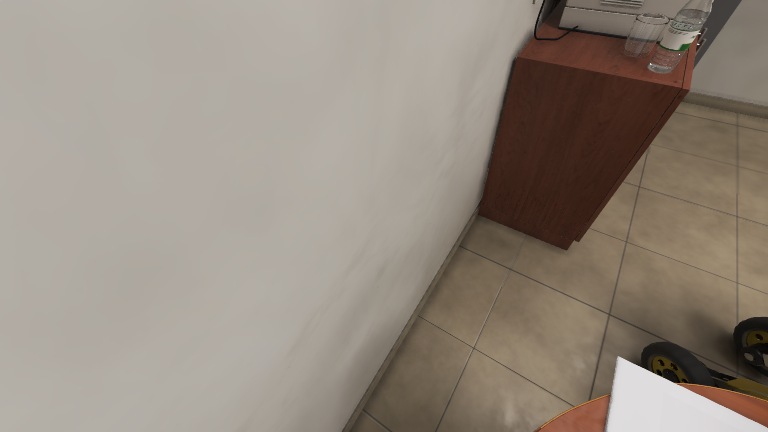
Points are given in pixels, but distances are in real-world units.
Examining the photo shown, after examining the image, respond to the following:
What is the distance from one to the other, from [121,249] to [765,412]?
30.84 inches

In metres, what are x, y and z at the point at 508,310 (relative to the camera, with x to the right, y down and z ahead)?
(0.513, 0.390, 1.297)

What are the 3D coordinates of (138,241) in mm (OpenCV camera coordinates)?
(-189, 20, 242)

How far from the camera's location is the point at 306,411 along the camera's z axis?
686 mm

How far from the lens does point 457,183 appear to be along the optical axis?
1034 millimetres

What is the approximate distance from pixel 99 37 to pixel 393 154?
1.360 ft

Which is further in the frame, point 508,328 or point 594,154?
point 508,328

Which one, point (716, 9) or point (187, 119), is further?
point (716, 9)

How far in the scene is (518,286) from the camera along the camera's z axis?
135.8 cm

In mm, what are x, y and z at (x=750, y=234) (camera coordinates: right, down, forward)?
(1661, 84, 1425)

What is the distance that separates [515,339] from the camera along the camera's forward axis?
1.225 metres

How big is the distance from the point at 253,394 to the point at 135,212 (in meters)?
0.362

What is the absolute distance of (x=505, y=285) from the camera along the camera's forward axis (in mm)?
1365

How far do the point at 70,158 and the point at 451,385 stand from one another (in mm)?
1234

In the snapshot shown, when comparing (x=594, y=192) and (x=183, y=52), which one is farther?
(x=594, y=192)

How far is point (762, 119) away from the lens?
74.48 inches

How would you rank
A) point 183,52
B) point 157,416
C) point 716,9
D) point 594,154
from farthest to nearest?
1. point 716,9
2. point 594,154
3. point 157,416
4. point 183,52

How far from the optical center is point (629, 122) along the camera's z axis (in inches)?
37.19

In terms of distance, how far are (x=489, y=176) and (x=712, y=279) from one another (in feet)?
3.302

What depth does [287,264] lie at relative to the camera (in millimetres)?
416

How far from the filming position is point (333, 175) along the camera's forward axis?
16.73 inches

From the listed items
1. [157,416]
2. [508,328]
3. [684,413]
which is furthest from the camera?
[508,328]

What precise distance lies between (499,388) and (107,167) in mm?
1273
